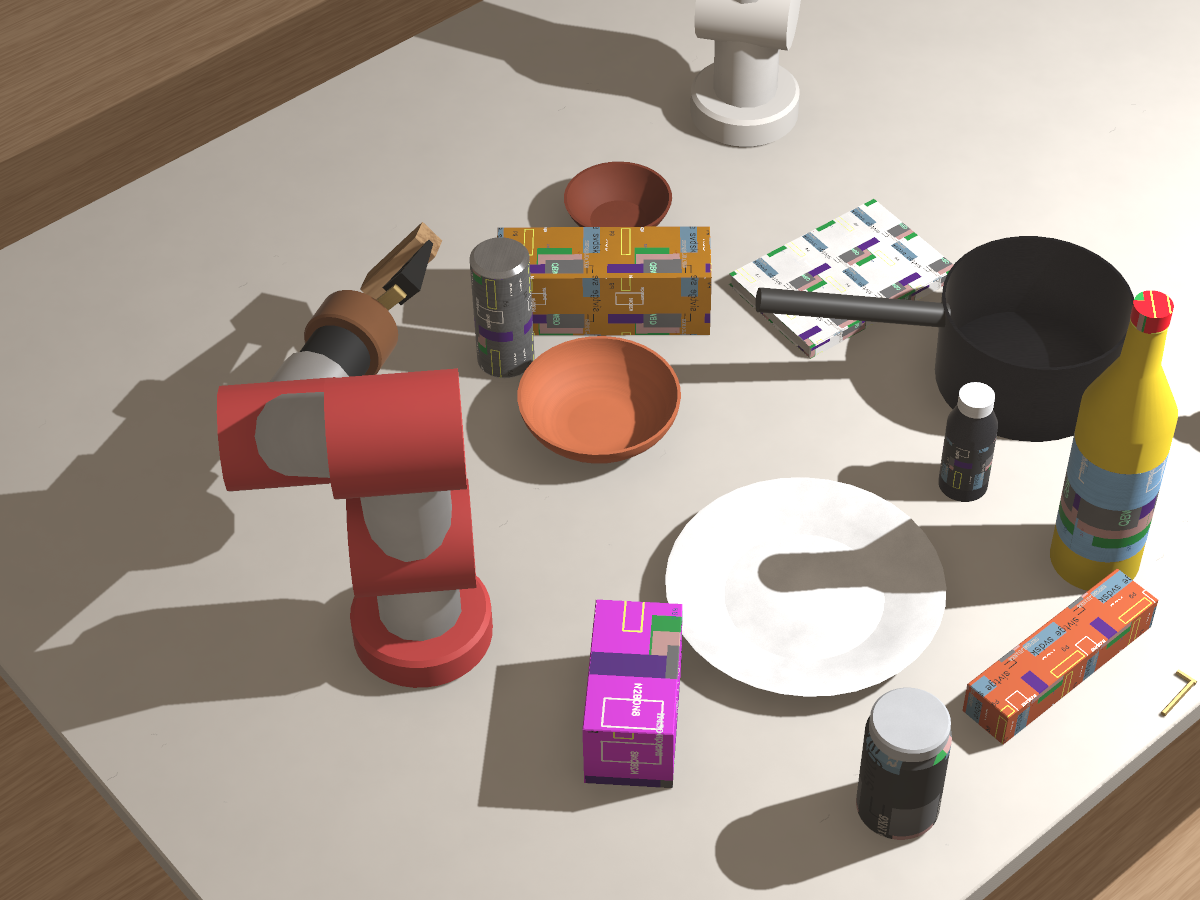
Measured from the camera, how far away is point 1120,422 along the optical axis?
69.44 inches

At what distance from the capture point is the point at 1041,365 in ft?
6.821

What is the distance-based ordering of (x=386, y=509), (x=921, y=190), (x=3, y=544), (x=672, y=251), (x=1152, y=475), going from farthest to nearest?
(x=921, y=190)
(x=672, y=251)
(x=3, y=544)
(x=1152, y=475)
(x=386, y=509)

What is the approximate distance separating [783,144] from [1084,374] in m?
0.477

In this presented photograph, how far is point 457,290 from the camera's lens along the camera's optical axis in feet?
7.095

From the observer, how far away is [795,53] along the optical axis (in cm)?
239.7

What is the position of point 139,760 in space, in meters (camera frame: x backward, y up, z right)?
(-1.806, -0.248, -0.367)

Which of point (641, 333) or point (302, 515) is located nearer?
point (302, 515)

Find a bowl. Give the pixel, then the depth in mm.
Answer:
[599,399], 2058 mm

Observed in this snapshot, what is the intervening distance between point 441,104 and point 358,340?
0.491 meters

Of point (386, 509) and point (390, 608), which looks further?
point (390, 608)

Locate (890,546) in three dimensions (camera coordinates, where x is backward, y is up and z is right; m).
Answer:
(-1.928, -0.082, 0.247)

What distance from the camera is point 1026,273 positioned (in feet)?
6.862

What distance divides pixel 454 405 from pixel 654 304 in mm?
520

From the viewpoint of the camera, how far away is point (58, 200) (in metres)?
3.322

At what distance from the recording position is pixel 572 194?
221.5cm

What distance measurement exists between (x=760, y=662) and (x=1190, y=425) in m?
0.480

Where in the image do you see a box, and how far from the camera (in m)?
[632,694], 1.752 m

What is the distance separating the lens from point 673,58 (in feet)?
7.856
